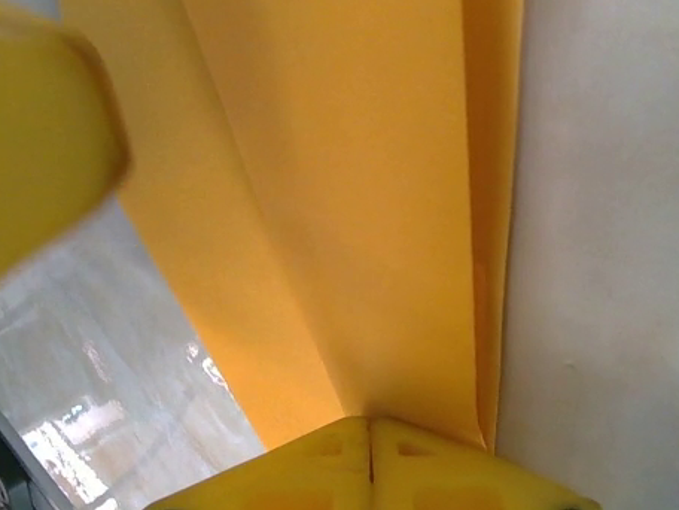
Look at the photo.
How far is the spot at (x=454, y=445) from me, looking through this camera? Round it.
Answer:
The distance between the lens and the spot at (x=454, y=445) is 0.08m.
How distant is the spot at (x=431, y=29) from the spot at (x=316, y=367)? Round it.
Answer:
The distance of the spot at (x=316, y=367) from the spot at (x=431, y=29) is about 0.06m.
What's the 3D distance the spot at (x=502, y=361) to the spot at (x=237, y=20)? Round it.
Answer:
The spot at (x=502, y=361) and the spot at (x=237, y=20) sit about 0.06m from each other.
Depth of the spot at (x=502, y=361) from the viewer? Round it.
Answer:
The distance between the lens and the spot at (x=502, y=361) is 0.07m.
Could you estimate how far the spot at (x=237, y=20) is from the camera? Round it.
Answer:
From where the picture was taken, the spot at (x=237, y=20) is about 0.08m away.
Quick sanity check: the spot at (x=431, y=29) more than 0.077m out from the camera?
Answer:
No.
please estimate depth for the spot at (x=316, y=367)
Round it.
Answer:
The distance between the camera and the spot at (x=316, y=367) comes out to 0.10m.
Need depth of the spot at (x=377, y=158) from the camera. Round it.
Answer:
The depth of the spot at (x=377, y=158) is 0.07m.
